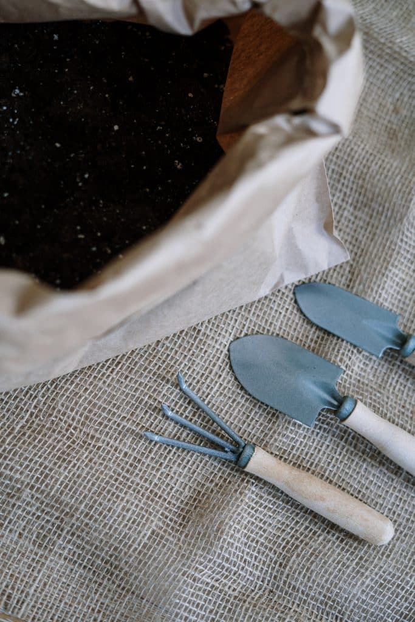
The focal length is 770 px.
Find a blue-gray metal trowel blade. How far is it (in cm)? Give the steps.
Position in the image: (350, 317)
Endpoints: (294, 288), (404, 343)
Size in pixels = sqrt((404 - 294)^2 + (343 - 288)^2) = 123 px
Actual size: about 9.7 cm
Depth = focal length * actual size / size in pixels = 770 * 9.7 / 123 = 60.7 cm
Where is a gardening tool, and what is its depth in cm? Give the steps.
Position in the image: (282, 476)
Endpoints: (162, 409), (390, 536)
Size in pixels = sqrt((390 - 162)^2 + (536 - 409)^2) = 261 px
Actual size: about 19.1 cm
Depth = focal length * actual size / size in pixels = 770 * 19.1 / 261 = 56.3 cm
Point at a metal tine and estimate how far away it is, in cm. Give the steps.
Position in the image: (191, 447)
Endpoints: (143, 434), (236, 458)
Size in pixels = sqrt((236 - 143)^2 + (458 - 434)^2) = 96 px
Actual size: about 7.2 cm
Depth = focal length * actual size / size in pixels = 770 * 7.2 / 96 = 57.8 cm
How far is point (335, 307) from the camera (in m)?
0.62
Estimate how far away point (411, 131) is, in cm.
64.1
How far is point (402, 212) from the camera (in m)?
0.63
